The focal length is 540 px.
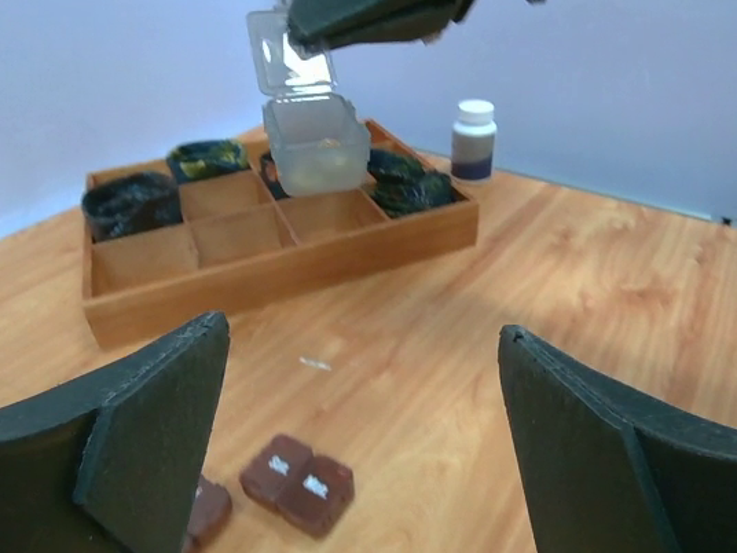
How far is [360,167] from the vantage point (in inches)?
6.62

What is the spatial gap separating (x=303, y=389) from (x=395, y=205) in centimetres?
20.0

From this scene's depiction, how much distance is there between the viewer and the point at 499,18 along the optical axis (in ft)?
2.17

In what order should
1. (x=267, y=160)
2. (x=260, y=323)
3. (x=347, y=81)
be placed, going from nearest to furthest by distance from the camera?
(x=260, y=323) < (x=267, y=160) < (x=347, y=81)

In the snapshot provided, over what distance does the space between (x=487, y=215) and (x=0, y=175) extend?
540mm

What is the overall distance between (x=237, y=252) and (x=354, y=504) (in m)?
0.28

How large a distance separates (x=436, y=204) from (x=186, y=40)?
1.512 ft

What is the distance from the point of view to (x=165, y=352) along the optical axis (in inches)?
4.36

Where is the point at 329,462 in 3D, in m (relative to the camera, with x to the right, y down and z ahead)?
(-0.022, 0.106, 0.309)

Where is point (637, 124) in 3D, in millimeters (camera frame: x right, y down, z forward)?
(319, -180, 629)

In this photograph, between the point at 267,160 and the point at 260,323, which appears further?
the point at 267,160

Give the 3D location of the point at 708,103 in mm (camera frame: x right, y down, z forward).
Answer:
(370, -188, 575)

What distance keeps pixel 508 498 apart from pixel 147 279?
36.3 centimetres

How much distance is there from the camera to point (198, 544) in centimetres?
28.3

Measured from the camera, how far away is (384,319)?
17.47 inches

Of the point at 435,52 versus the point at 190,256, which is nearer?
the point at 190,256

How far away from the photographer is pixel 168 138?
746 mm

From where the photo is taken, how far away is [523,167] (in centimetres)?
74.4

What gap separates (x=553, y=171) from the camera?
72.1 centimetres

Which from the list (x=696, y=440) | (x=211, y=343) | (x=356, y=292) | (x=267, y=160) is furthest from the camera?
(x=267, y=160)

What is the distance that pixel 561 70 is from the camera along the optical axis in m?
0.65

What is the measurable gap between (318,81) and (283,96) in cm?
1.4

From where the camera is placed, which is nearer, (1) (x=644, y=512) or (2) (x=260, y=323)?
(1) (x=644, y=512)
